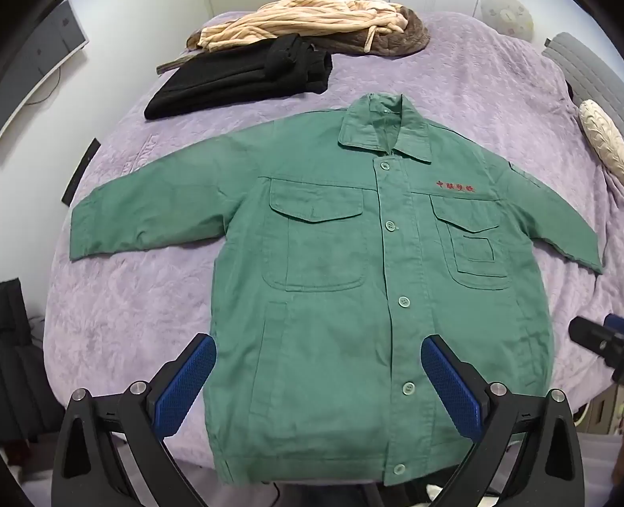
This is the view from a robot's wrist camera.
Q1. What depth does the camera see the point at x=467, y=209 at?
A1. Looks like 31.3 centimetres.

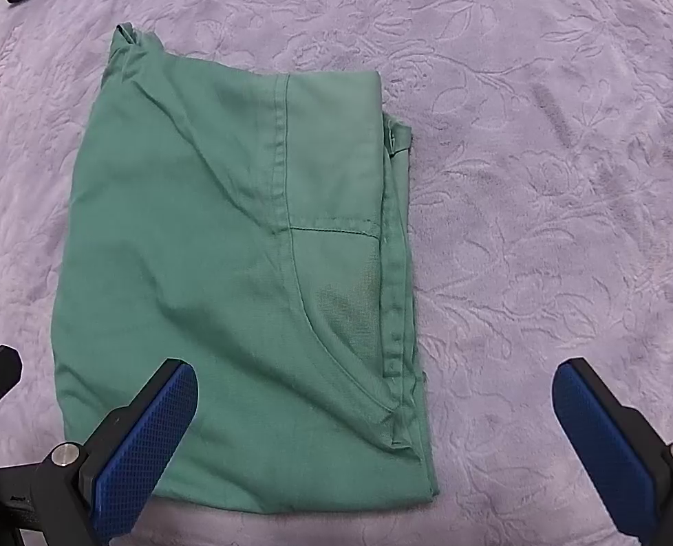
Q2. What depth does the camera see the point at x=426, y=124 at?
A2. Looks like 27.4 centimetres.

